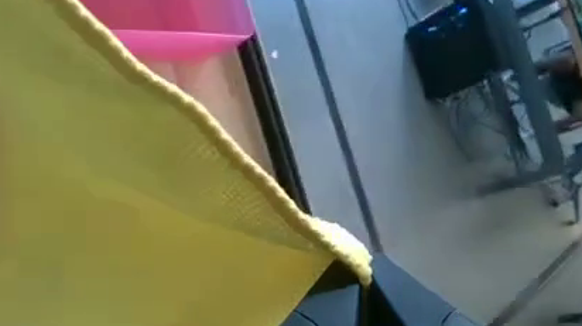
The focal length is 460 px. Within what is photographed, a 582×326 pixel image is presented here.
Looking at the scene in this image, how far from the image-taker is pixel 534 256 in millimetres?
3148

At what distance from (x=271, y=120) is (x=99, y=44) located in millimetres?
436

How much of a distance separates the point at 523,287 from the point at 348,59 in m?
1.929

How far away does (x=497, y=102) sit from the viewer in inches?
121.88

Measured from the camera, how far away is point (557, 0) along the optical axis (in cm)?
255.8

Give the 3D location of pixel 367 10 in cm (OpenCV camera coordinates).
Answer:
(45.0, -88.0, 270.0)

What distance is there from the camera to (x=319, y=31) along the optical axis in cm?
228.7

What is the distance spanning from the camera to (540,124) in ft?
9.373

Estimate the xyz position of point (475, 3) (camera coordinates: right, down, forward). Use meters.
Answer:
(1.074, -0.926, 2.666)

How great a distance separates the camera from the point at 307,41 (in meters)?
2.197

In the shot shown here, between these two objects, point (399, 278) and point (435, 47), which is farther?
point (435, 47)

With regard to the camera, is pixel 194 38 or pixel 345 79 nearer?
pixel 194 38

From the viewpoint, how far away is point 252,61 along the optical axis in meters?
0.554

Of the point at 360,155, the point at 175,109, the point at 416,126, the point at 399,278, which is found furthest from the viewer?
the point at 416,126

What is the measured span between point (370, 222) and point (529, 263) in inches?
66.37

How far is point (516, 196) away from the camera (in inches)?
127.24

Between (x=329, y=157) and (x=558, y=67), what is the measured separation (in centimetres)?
180.0

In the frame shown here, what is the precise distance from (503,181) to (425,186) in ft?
3.311

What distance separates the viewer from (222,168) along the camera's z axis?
11.2 centimetres

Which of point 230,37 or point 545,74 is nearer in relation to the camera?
point 230,37

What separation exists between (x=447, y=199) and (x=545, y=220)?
1.276 metres

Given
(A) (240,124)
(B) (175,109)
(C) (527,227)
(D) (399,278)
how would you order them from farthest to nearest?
(C) (527,227)
(A) (240,124)
(B) (175,109)
(D) (399,278)

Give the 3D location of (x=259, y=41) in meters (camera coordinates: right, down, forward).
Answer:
(-0.037, -0.144, 0.563)
